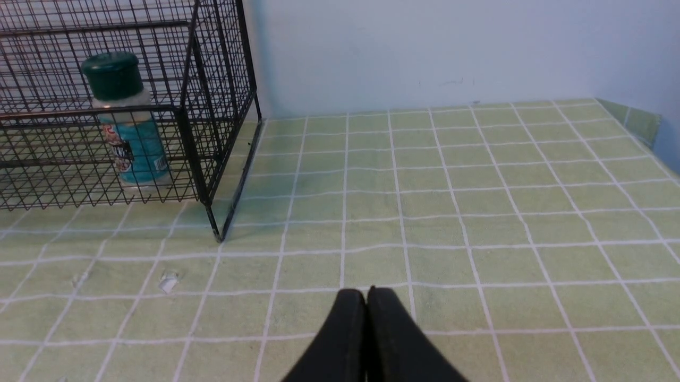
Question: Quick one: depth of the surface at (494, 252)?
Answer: 36.5 cm

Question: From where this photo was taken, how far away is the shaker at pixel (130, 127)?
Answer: 34.3 cm

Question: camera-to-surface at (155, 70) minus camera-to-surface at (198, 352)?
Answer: 24.5 cm

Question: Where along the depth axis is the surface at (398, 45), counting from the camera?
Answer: 54.0 cm

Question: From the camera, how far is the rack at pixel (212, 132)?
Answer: 41.7 cm

